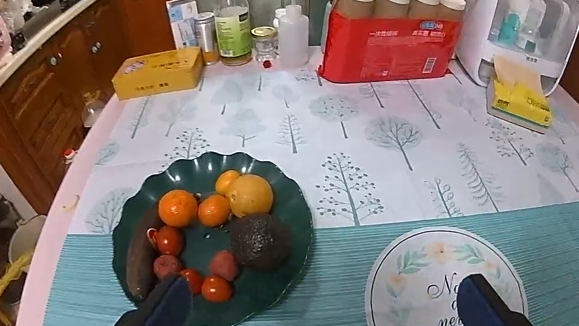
> Scanning the image column by column from left to right, which do you reach first, the dark avocado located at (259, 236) or the yellow tissue pack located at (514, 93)?
the dark avocado
> Would the yellow tissue pack be on the right or left hand side of a person looking over the camera's shoulder?
right
> If a background remover erased everything farther away than the nearer of the dark avocado and the yellow tissue pack, would the dark avocado be erased?
no
> With y measured downward from the top of the image, whose center has the lower y number, the yellow tissue pack or the dark avocado?
the yellow tissue pack
> If the yellow tissue pack were picked up and set down right beside the dark avocado, would it have moved mostly away from the camera or toward the camera?
toward the camera
